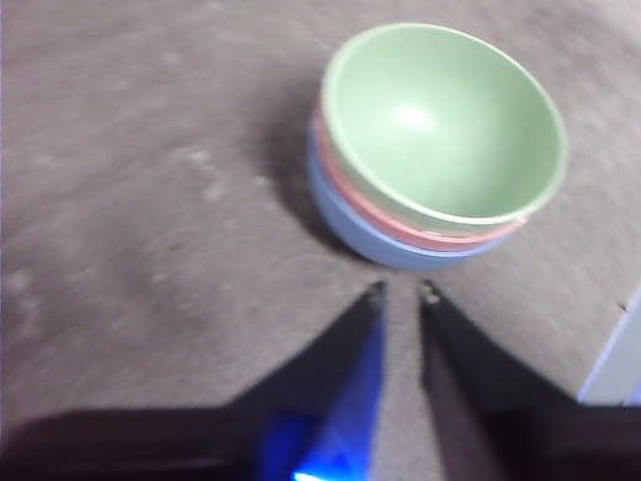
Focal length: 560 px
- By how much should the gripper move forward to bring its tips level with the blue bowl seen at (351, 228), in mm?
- 182 millimetres
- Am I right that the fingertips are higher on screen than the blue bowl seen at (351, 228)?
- No
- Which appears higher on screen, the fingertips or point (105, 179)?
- Point (105, 179)
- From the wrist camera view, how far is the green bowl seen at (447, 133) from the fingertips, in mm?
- 294 millimetres
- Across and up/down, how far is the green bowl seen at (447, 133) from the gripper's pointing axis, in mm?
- Right 33 millimetres and down 37 millimetres
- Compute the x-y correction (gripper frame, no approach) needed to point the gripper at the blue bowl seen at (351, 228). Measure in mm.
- Left 31 millimetres and down 65 millimetres
